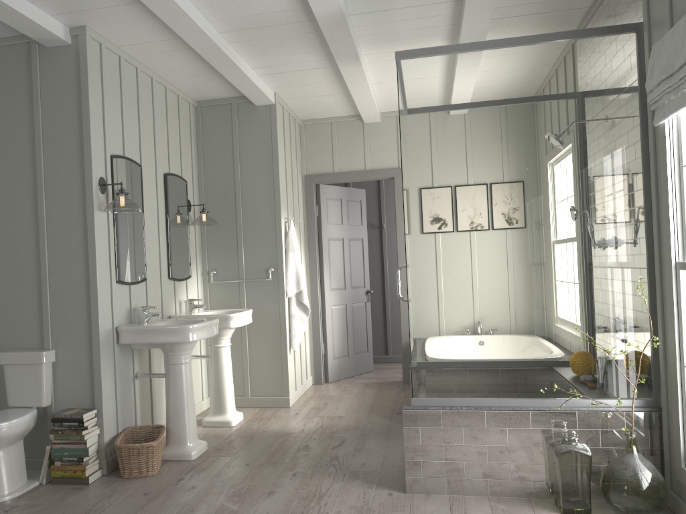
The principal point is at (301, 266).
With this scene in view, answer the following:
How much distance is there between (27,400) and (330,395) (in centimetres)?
281

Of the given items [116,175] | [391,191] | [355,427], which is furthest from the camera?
[391,191]

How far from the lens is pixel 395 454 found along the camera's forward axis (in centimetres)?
381

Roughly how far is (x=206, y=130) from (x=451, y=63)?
110 inches

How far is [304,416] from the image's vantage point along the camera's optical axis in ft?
16.0

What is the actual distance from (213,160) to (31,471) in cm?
292

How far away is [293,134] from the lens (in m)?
5.89

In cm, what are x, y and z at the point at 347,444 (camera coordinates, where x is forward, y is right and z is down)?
(407, 31, 122)

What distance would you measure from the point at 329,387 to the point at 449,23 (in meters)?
3.60

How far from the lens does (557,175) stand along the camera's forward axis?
3014 millimetres

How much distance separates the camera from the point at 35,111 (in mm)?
3736

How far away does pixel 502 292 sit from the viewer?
3075mm

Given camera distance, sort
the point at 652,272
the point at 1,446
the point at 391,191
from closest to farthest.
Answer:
the point at 652,272 → the point at 1,446 → the point at 391,191

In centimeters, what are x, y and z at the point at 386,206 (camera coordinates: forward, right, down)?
(735, 106, -74)

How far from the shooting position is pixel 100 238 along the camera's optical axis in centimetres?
373

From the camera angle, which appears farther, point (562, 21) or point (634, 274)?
point (562, 21)

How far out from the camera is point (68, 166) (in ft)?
12.1

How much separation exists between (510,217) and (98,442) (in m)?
2.76

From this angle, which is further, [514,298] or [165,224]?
[165,224]

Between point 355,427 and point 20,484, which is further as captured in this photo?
point 355,427

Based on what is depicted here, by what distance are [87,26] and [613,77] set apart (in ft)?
9.90

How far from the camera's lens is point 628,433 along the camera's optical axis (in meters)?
2.75

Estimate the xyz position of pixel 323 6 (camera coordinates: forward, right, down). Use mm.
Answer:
(3317, 123, -1457)
